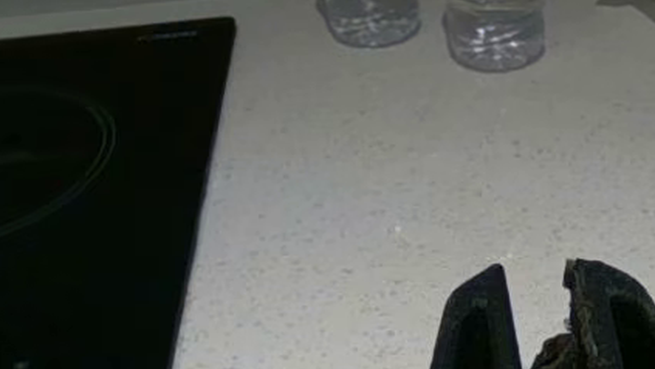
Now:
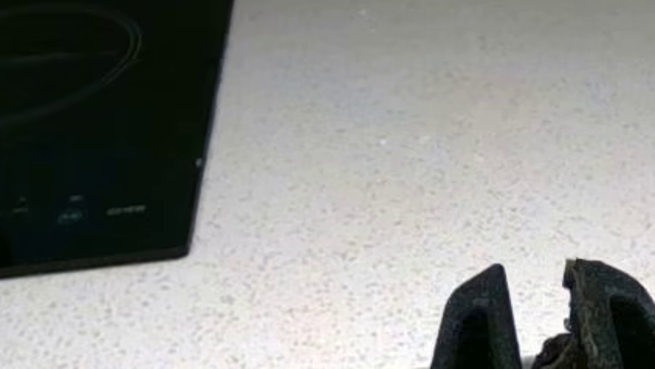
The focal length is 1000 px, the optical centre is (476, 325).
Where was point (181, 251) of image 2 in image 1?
out of view
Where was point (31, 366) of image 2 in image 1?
out of view
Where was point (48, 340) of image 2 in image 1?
out of view
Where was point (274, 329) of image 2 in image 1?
out of view
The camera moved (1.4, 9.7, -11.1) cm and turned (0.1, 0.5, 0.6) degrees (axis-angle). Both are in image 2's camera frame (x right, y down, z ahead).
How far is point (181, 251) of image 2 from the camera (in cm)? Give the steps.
Match in image 1: out of view, so can't triangulate
Depth ≈ 54.4 cm
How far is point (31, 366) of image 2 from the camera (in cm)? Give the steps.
Match in image 1: out of view, so can't triangulate
Depth ≈ 48.5 cm
